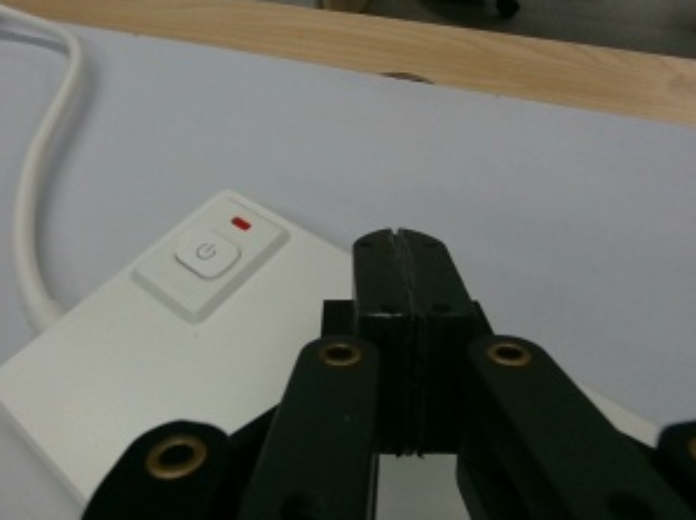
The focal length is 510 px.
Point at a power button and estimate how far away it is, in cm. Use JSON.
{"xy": [207, 254], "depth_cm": 14.3}
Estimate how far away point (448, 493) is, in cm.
8.3
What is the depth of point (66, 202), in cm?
19.7
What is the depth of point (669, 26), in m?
1.51
